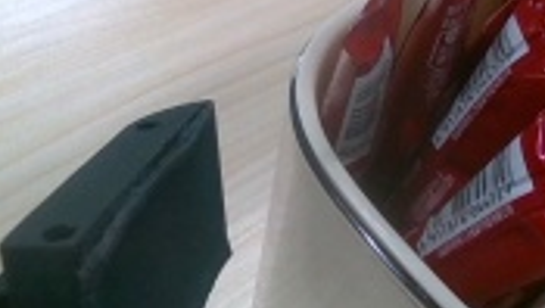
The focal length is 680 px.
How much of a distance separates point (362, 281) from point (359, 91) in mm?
34

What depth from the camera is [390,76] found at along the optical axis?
13.8cm

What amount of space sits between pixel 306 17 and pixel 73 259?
28.6 centimetres

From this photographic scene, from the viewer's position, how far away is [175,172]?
0.09 m

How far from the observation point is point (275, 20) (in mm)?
338

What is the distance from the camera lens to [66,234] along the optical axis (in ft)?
0.24

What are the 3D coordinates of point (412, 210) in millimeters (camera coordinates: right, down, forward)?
(33, 13, 158)

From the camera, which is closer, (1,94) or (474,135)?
(474,135)

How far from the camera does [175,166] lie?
0.286ft

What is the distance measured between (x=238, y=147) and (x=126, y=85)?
55 mm

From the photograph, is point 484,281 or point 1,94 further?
point 1,94

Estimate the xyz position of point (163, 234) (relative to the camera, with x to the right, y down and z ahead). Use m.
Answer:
(-0.012, 0.009, 0.086)

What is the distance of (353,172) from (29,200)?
156mm

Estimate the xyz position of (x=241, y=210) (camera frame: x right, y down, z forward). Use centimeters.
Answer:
(-1.1, 2.1, 27.2)

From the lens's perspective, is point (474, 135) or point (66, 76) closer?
point (474, 135)

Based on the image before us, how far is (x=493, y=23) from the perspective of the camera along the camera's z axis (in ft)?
0.48

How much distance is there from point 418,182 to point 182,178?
8.1cm

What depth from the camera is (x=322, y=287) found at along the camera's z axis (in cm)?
14.1

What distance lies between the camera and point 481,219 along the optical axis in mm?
123

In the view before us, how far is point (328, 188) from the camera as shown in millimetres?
119
